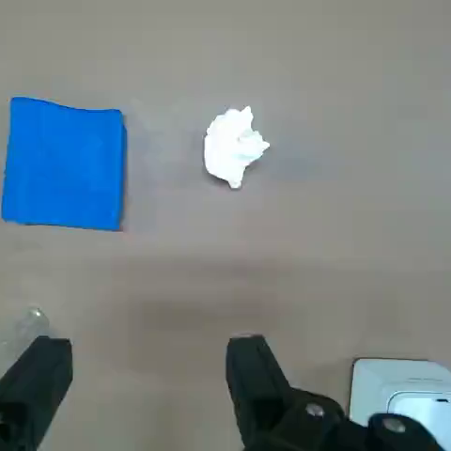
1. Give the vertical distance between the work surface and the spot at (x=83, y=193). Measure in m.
0.022
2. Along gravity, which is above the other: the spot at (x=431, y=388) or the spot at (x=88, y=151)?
spot at (x=431, y=388)
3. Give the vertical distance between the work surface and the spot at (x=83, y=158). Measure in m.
0.021
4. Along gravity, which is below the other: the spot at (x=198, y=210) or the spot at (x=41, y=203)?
spot at (x=198, y=210)
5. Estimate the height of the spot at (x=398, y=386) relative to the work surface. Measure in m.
0.092
